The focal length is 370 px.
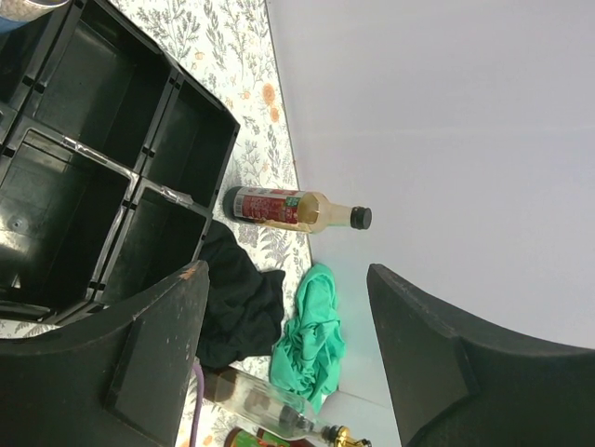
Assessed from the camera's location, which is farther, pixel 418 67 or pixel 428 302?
pixel 418 67

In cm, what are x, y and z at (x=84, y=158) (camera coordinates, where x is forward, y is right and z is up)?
(34.5, -19.6, 6.5)

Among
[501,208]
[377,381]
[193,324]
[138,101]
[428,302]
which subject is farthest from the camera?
[377,381]

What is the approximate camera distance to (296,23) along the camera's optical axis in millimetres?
674

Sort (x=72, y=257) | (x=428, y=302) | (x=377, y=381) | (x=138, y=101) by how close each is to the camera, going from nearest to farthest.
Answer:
(x=428, y=302)
(x=72, y=257)
(x=138, y=101)
(x=377, y=381)

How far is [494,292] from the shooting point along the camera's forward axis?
72.8cm

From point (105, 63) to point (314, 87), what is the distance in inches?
15.83

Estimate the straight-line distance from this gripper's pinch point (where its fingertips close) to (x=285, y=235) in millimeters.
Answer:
649

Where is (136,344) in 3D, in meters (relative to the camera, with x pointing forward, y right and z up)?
(0.084, -0.036, -0.027)

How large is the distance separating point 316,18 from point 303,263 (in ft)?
1.685

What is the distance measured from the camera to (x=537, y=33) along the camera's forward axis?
0.507 metres

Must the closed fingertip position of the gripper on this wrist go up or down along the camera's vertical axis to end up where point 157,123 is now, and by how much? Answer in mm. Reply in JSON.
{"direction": "up", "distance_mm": 134}

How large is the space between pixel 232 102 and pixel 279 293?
0.384 meters

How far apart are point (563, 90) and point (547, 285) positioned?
1.131ft

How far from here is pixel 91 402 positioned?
2.59 inches

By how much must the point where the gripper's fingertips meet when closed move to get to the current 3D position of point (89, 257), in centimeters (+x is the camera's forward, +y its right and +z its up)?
(22.4, -20.5, -1.4)

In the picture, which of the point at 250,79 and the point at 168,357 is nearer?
the point at 168,357

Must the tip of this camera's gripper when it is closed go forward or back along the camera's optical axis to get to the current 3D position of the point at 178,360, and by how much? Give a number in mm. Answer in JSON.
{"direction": "back", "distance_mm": 35}

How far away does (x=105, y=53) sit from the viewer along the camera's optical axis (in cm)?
42.5

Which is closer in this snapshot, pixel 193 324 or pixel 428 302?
pixel 428 302

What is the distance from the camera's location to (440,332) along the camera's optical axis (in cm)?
7.9

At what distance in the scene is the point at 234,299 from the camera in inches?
22.48

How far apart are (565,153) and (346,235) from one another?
438 millimetres

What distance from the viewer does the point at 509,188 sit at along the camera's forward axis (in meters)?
0.622

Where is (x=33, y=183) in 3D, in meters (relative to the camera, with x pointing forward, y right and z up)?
(0.376, -0.268, 0.045)

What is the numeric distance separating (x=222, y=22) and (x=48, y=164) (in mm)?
355

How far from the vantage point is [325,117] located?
2.413 ft
